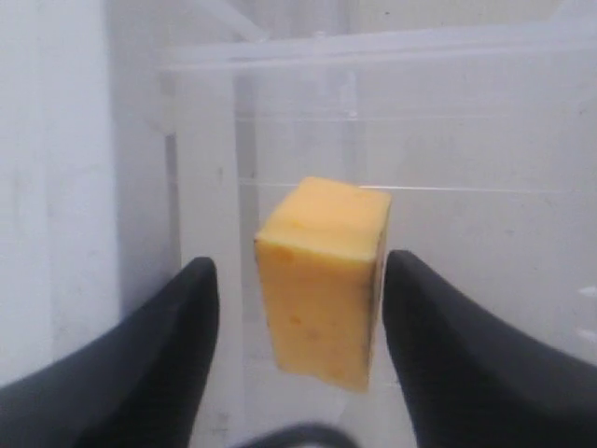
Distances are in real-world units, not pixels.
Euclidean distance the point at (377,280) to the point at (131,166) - 2.8 in
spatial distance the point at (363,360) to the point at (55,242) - 3.6 in
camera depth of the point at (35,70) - 4.7 in
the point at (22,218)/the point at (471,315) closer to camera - the point at (471,315)
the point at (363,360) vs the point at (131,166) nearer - the point at (131,166)
